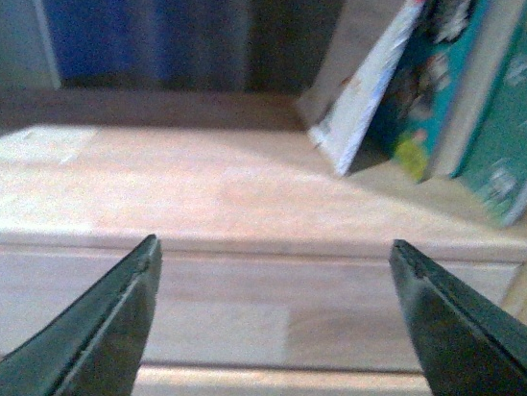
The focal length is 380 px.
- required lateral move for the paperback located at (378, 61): Right
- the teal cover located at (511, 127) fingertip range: 264 mm
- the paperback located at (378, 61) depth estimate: 303 mm
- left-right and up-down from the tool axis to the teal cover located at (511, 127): Right by 189 mm, down by 42 mm
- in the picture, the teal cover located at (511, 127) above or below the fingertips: Above
